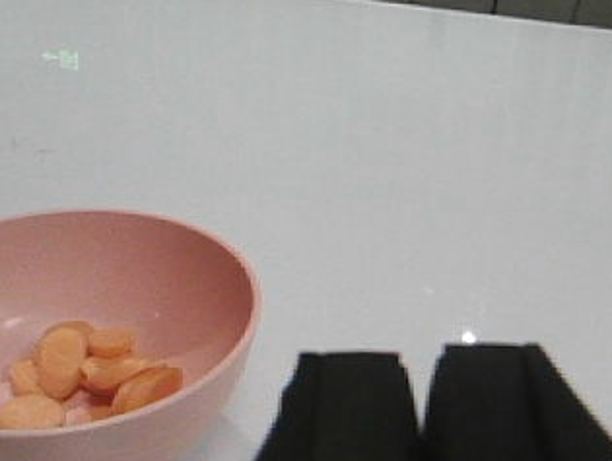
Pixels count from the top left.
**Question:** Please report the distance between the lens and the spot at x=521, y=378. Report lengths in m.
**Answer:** 0.102 m

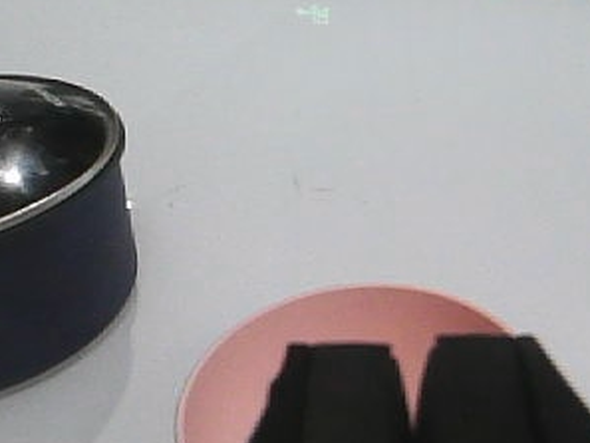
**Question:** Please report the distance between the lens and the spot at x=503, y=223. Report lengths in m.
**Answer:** 0.554 m

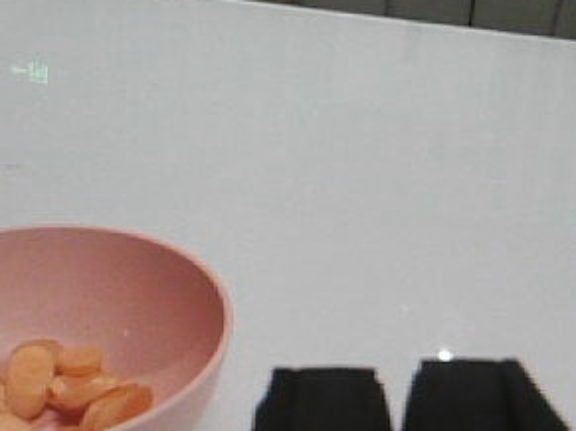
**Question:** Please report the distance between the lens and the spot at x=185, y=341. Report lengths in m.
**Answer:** 0.386 m

